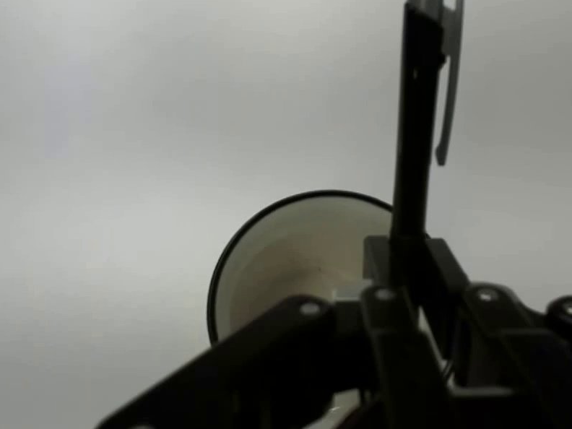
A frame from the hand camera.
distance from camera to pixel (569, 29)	37.3 centimetres
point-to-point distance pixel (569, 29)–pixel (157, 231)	32.1 centimetres
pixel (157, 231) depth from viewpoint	29.0 centimetres
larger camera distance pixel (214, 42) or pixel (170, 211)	pixel (214, 42)
